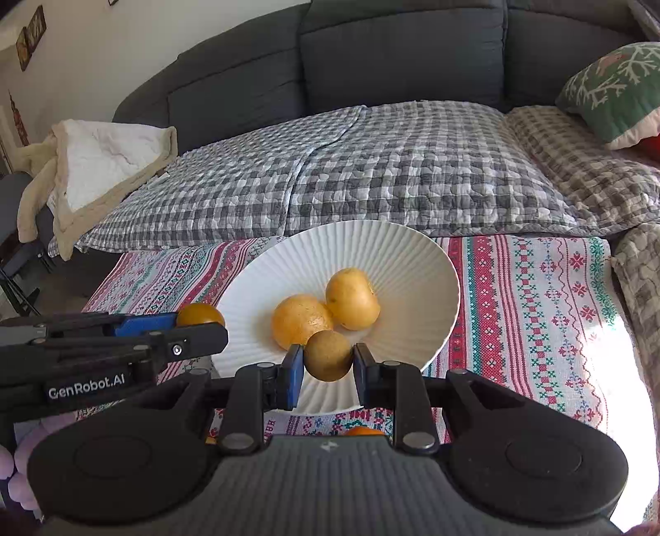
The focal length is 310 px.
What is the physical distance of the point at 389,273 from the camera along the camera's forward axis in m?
0.274

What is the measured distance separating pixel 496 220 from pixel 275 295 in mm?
237

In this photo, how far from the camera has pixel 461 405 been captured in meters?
0.072

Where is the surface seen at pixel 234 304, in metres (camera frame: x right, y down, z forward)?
(-0.088, 0.023, 0.281)

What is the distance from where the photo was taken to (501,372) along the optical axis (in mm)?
189

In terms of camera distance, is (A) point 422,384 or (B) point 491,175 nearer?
(A) point 422,384

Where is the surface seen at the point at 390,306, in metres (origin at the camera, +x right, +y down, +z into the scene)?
(0.053, 0.022, 0.255)

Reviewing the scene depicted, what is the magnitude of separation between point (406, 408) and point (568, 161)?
0.439 metres

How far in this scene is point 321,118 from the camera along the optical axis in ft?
2.298

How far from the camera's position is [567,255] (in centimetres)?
21.7

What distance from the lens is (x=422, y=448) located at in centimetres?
5.1

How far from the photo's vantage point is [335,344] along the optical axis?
14.1 centimetres

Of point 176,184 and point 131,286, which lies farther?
point 176,184

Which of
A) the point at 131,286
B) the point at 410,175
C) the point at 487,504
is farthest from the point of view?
the point at 131,286

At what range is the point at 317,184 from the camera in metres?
0.392

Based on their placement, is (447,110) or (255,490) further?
(447,110)

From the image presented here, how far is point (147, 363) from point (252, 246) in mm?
305

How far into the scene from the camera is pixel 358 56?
2.112 feet

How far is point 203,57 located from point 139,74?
54.6cm

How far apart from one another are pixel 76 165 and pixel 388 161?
1239 millimetres

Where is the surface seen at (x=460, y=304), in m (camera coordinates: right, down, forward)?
(0.113, 0.021, 0.244)

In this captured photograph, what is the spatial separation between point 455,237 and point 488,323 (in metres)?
0.109

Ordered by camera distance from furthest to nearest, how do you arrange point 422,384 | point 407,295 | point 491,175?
1. point 491,175
2. point 407,295
3. point 422,384
